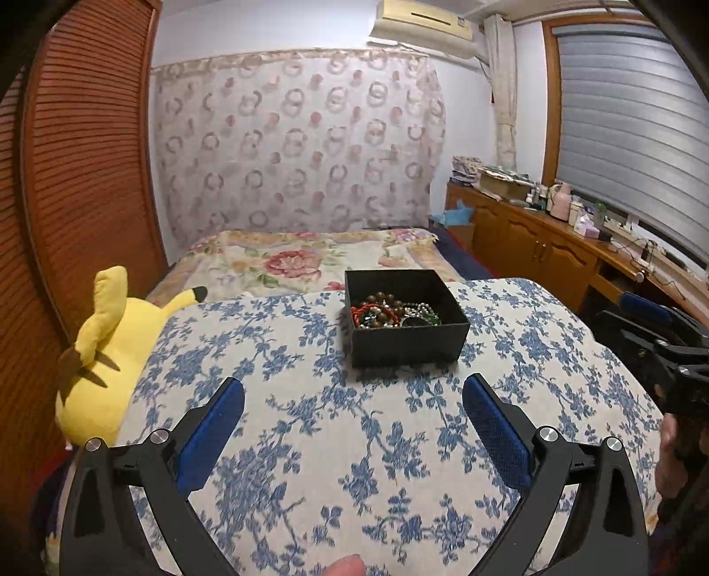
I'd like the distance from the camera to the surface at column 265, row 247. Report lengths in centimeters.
130.2 centimeters

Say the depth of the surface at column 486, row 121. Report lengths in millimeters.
1862 millimeters

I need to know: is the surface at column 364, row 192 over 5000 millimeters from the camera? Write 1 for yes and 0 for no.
0

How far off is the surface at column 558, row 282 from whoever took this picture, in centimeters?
117.8 centimeters

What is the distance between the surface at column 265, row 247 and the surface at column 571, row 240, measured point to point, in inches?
62.9 inches

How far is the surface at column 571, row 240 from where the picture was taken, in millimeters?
1063 millimeters

